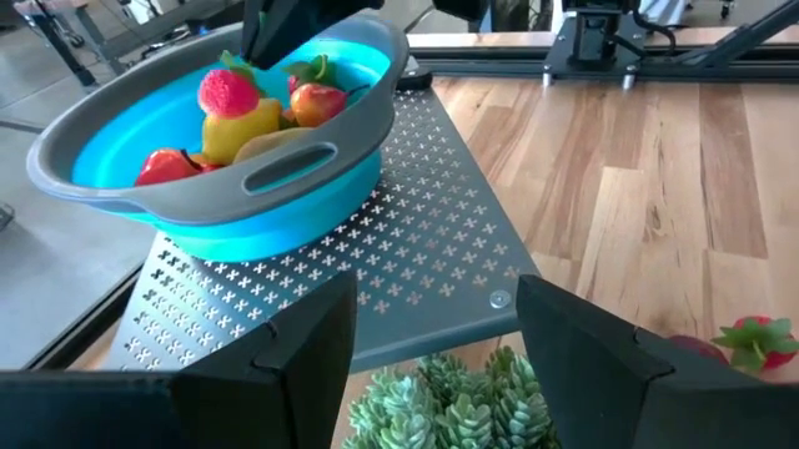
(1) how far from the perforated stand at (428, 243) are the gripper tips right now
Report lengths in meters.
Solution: About 0.113 m.
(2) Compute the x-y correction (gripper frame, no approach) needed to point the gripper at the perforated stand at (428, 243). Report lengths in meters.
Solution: 0.004 m to the right, 0.029 m down.
